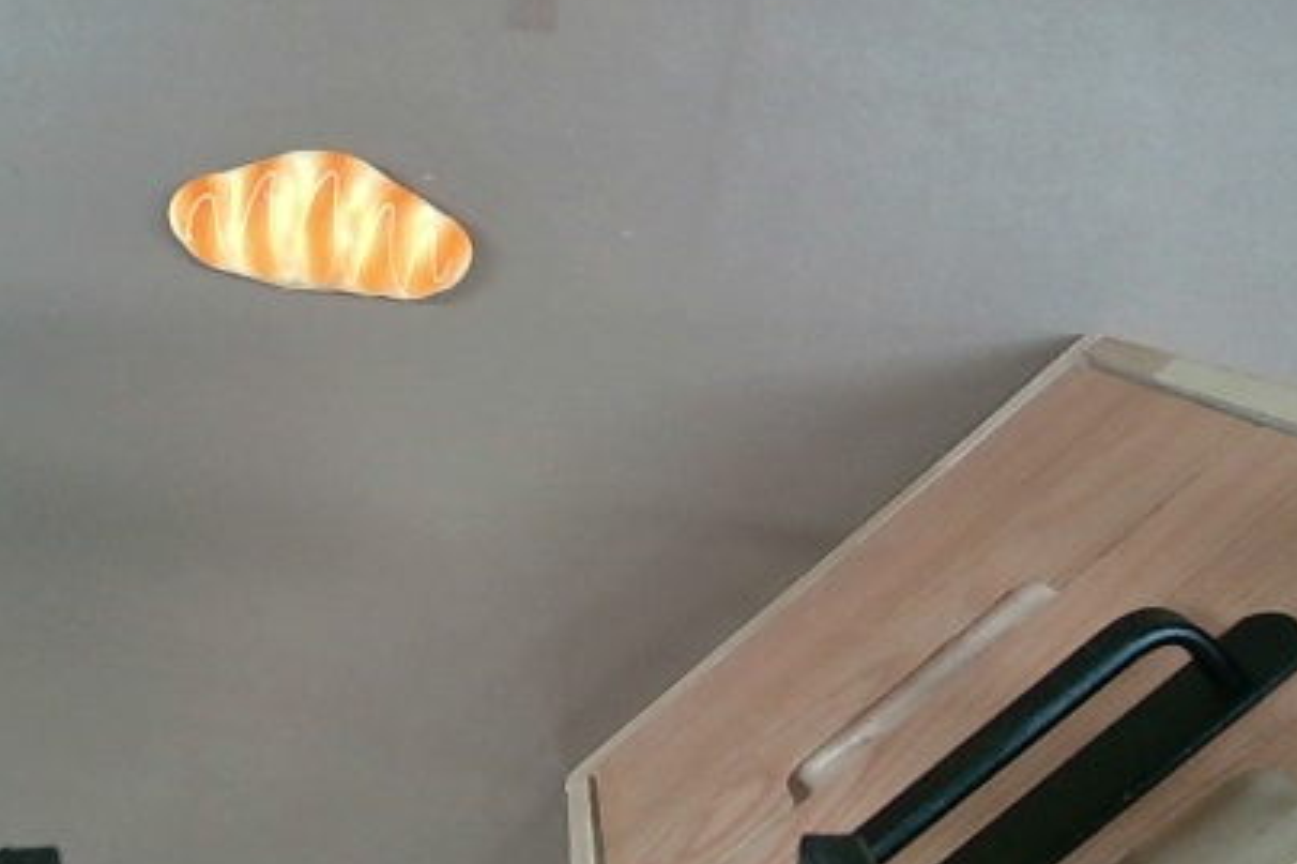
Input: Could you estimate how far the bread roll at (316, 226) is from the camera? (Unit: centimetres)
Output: It's 55.1 centimetres away.
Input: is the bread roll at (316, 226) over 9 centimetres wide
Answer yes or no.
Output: No
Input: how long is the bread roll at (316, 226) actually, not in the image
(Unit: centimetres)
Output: Somewhere around 13.5 centimetres.
